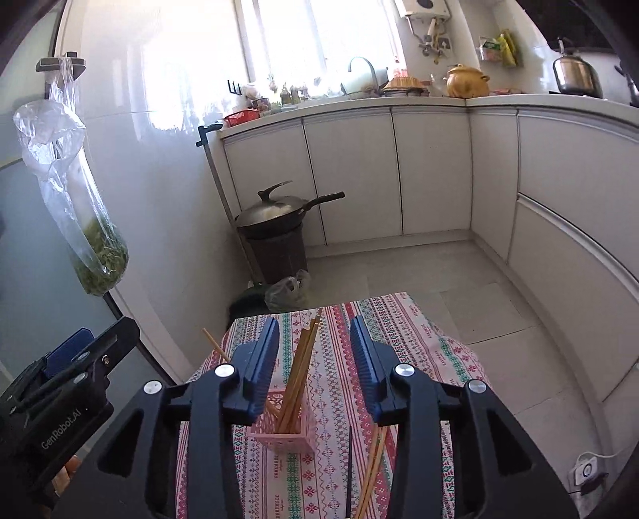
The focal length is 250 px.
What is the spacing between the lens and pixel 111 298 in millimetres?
331

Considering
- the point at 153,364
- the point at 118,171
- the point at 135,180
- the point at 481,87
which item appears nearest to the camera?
the point at 153,364

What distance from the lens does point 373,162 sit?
3.389ft

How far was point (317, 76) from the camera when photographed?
51.16 inches

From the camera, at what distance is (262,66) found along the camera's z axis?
1.314 meters

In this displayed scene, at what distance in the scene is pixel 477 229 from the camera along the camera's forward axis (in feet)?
3.494

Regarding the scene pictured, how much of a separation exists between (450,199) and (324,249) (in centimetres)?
71.6

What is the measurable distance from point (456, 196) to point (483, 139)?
0.341m

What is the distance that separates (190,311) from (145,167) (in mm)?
482

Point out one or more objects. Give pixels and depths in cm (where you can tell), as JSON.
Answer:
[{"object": "patterned desk", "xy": [419, 339], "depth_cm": 43.7}, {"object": "pink holder", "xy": [284, 433]}]

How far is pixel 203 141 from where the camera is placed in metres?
0.680

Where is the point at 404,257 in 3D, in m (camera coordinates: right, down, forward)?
(0.454, -0.036, 1.201)

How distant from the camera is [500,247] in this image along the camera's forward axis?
86.7 centimetres

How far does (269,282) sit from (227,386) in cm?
107.9

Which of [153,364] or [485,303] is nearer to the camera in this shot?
[153,364]

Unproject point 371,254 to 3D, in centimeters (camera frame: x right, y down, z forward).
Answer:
(29.2, -5.0, 127.9)

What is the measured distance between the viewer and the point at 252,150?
3.418ft
